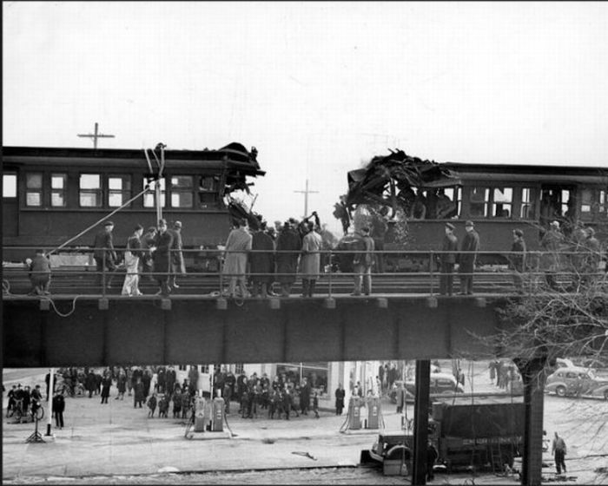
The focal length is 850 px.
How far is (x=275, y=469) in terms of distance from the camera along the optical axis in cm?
2766

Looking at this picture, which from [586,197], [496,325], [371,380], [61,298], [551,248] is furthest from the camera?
[371,380]

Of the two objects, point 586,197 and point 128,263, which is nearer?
point 128,263

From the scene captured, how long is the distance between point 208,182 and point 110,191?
2985mm

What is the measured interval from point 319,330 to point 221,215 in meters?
8.25

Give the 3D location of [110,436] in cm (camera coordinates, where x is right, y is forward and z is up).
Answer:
(-727, 3181, -730)

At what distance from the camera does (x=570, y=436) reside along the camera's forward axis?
35.6m

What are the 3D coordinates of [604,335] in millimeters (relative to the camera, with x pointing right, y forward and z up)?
(6465, 18219, -1993)

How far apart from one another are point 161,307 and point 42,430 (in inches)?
706

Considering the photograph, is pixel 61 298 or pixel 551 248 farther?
pixel 551 248

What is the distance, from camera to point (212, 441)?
3166 cm

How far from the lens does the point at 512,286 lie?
64.9ft

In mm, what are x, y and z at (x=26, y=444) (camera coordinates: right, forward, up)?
(-9650, 29406, -7022)

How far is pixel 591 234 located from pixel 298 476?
12.0 m

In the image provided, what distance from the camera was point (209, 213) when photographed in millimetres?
25562

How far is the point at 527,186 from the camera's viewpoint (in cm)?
2847

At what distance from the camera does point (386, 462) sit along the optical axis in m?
26.1

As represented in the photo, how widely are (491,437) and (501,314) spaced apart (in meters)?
8.00

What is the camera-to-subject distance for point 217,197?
2594 cm

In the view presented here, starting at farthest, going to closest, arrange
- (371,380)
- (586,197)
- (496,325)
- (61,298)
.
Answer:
(371,380), (586,197), (496,325), (61,298)

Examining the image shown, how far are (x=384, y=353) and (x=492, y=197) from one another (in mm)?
11238

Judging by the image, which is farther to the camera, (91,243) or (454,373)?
(454,373)

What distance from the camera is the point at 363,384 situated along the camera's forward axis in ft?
123
